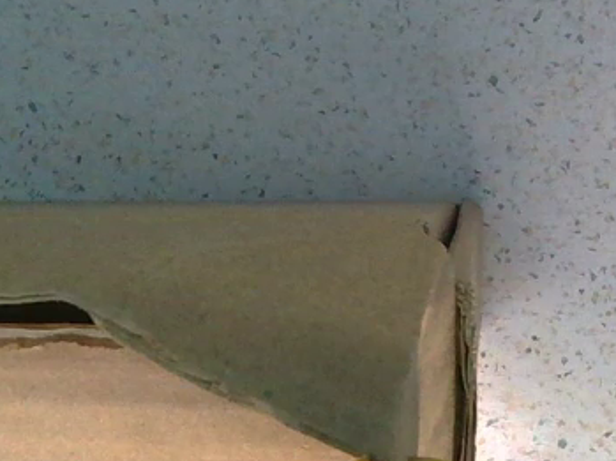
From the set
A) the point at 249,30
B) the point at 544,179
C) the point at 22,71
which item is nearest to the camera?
the point at 544,179

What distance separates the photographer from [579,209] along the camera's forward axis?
0.25 metres

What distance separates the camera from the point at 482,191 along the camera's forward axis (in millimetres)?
259

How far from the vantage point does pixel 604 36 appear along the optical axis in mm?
243

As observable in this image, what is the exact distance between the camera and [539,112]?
25.1 cm

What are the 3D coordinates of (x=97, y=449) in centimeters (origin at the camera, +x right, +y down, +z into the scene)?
(-3.8, 4.0, 13.2)

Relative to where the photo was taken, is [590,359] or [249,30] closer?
[590,359]

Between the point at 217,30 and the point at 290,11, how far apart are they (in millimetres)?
30

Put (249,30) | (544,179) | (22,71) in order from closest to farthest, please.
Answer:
(544,179), (249,30), (22,71)

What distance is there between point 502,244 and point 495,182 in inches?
0.94

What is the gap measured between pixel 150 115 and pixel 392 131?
9.9cm

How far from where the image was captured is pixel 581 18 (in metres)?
0.24

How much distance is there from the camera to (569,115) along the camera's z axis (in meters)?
0.25

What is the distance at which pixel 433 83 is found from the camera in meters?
0.26

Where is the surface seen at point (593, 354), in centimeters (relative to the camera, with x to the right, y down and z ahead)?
(11.0, 4.8, 25.5)

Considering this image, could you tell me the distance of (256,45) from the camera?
27.6 cm

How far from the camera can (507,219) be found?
0.26 meters

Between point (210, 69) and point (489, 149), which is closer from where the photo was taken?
point (489, 149)

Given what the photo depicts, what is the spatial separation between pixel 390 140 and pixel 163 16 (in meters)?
0.10

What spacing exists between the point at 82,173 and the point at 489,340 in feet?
0.59

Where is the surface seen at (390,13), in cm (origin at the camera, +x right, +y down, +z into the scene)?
(3.2, -8.2, 26.1)

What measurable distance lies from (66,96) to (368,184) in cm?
13.1

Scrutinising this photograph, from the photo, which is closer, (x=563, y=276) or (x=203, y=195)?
(x=563, y=276)
